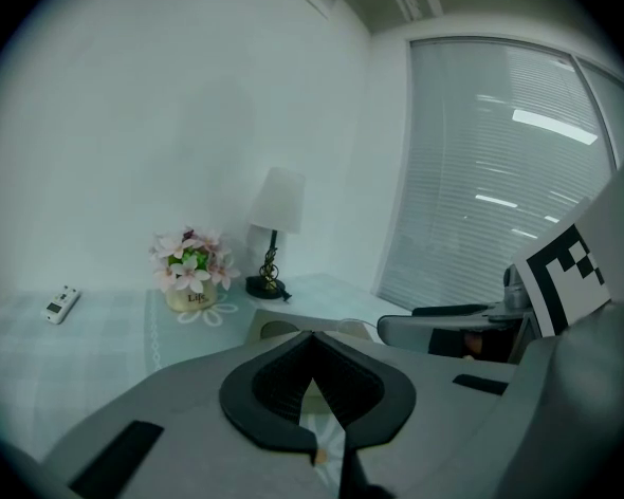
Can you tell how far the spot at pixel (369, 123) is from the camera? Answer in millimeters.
684 millimeters
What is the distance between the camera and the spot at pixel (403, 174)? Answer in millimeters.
611 millimeters
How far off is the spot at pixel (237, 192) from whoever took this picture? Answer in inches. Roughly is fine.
17 inches
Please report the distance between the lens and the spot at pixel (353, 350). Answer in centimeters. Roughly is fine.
8 centimeters
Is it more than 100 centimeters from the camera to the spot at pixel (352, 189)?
No
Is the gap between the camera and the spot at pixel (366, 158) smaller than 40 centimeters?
No
